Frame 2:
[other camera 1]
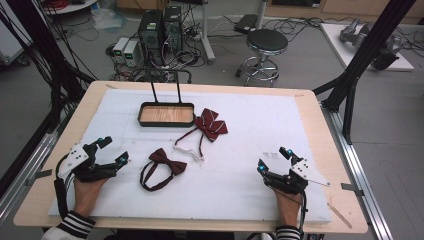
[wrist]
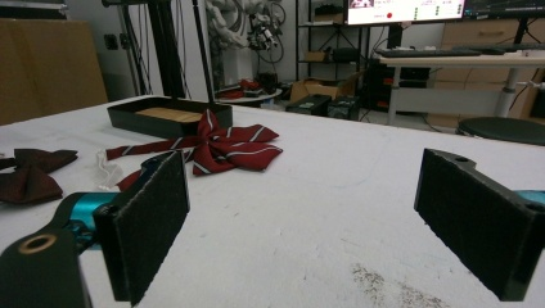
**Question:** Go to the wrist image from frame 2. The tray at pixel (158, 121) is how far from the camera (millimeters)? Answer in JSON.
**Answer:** {"result_mm": 386}

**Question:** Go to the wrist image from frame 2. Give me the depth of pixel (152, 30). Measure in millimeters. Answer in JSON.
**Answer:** {"result_mm": 1343}

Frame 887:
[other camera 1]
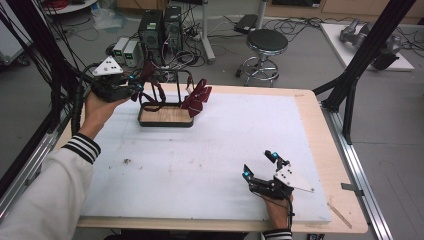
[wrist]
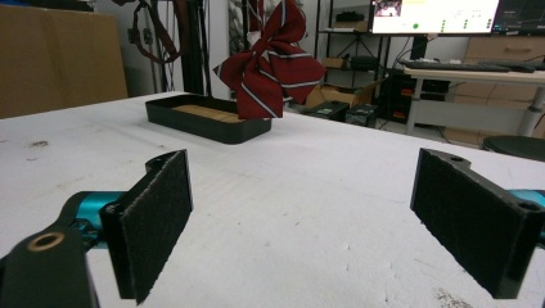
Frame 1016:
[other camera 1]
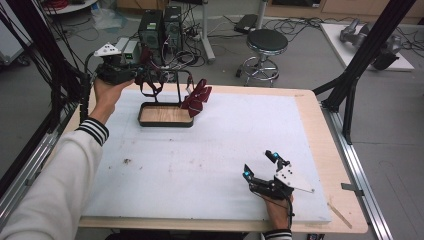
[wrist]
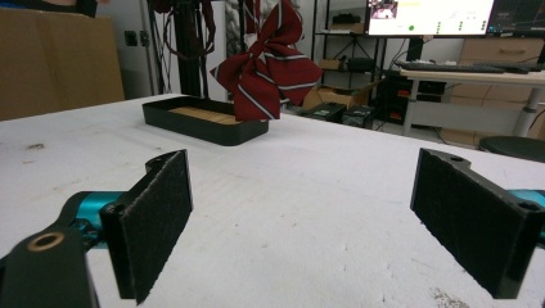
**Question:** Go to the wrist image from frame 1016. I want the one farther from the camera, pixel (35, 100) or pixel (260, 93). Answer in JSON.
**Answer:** {"result": "pixel (35, 100)"}

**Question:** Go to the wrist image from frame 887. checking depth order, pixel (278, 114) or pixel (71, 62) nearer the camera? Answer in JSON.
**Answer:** {"result": "pixel (278, 114)"}

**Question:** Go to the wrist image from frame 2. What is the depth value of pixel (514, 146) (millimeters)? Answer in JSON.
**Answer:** {"result_mm": 329}

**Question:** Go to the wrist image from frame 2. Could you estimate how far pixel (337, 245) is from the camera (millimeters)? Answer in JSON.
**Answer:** {"result_mm": 189}

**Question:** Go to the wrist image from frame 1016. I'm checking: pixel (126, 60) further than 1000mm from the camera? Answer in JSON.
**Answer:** {"result": true}

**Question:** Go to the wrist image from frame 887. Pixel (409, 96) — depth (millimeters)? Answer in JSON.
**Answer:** {"result_mm": 2610}

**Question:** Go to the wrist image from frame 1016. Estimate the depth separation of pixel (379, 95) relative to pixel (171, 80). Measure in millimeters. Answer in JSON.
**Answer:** {"result_mm": 1213}

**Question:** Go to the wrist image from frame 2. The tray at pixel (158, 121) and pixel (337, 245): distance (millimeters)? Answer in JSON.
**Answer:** {"result_mm": 301}

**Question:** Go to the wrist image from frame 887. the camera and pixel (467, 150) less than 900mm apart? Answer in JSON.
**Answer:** {"result": true}

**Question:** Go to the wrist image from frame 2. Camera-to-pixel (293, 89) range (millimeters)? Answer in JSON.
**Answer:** {"result_mm": 2782}

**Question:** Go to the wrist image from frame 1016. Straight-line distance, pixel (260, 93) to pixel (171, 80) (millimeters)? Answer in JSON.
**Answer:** {"result_mm": 1343}

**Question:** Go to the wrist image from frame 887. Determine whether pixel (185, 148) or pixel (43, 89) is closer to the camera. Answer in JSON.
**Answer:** {"result": "pixel (185, 148)"}

